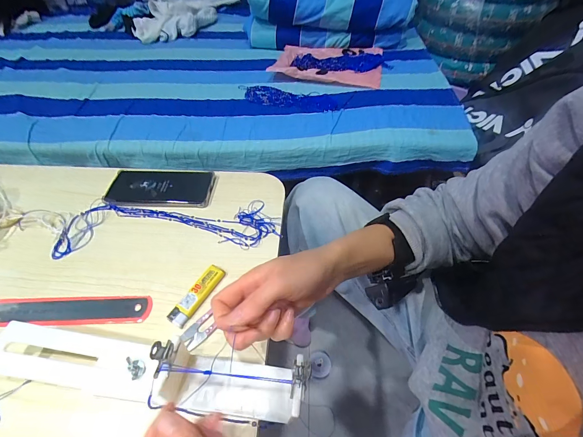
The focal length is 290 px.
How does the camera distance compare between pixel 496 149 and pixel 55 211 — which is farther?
pixel 496 149

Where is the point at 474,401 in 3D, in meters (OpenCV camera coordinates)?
(0.207, 0.207, 0.327)

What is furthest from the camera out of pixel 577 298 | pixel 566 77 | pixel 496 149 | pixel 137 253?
pixel 496 149

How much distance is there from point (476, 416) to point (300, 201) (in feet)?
1.192

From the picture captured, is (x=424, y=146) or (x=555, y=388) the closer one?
(x=555, y=388)

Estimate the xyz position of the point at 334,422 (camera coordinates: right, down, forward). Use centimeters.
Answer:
(10.3, 48.4, 68.5)

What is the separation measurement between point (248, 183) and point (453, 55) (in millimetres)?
874

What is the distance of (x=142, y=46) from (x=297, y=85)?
1.972ft

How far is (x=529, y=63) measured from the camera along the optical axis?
0.771 m

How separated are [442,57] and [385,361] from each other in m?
0.956

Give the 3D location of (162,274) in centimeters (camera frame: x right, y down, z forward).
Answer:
(-17.0, 7.3, 37.9)

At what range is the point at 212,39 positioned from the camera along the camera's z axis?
3.212 ft

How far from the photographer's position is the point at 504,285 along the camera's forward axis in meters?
0.263

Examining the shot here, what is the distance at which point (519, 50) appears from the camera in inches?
31.74

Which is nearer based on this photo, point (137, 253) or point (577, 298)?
point (577, 298)

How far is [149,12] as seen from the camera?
3.365ft

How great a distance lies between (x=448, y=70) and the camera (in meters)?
0.951

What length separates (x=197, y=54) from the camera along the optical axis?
922 mm

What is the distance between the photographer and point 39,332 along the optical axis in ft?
0.963

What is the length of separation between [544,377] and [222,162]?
23.89 inches

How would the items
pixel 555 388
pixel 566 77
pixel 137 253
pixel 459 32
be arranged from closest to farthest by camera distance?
pixel 555 388 → pixel 137 253 → pixel 566 77 → pixel 459 32

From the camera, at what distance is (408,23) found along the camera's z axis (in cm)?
83.9

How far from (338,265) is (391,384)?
24.23 inches
